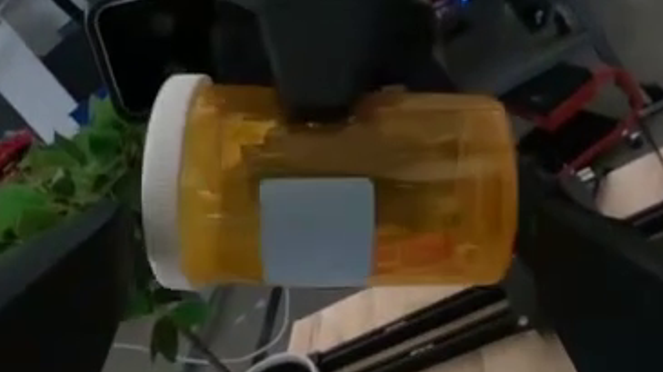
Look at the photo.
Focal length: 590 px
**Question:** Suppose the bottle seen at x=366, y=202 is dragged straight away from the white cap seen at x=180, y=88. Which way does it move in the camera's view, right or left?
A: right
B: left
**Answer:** A: right

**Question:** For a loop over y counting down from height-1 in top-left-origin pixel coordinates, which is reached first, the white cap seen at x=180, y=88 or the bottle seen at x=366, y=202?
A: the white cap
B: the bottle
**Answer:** B: the bottle

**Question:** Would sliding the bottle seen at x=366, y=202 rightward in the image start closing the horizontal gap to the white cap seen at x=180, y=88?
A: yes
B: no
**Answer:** B: no

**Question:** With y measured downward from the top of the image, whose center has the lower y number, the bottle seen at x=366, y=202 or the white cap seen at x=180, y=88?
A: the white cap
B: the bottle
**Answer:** A: the white cap

